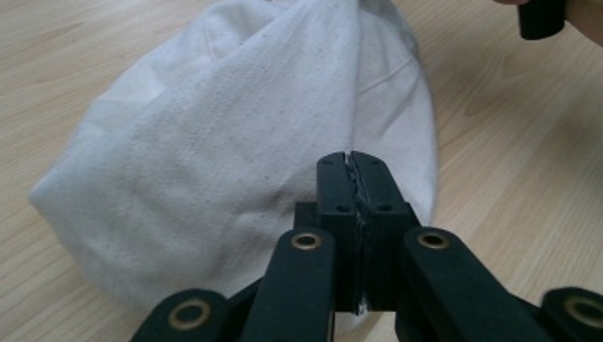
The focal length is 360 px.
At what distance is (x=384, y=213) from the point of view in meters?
0.078

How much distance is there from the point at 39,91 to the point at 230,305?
25.7 centimetres

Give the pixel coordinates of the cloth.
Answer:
(231, 129)

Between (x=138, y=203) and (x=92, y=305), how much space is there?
0.081m

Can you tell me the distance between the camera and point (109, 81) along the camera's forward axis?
0.830ft

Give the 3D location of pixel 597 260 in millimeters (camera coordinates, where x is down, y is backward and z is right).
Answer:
(44, -175, 146)

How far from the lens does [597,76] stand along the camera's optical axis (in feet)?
0.860

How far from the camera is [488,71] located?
0.265 meters

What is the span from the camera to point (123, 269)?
0.402 feet

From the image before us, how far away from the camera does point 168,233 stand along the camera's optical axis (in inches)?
4.73

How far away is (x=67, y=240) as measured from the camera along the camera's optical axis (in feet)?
0.425

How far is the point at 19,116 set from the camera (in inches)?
9.09

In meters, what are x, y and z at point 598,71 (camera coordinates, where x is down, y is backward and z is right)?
(-0.075, -0.266, 0.225)

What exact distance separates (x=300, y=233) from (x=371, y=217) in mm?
16

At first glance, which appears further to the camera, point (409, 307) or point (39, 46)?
point (39, 46)

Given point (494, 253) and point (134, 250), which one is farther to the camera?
point (494, 253)

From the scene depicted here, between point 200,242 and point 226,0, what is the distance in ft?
0.558

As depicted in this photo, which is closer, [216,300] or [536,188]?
[216,300]
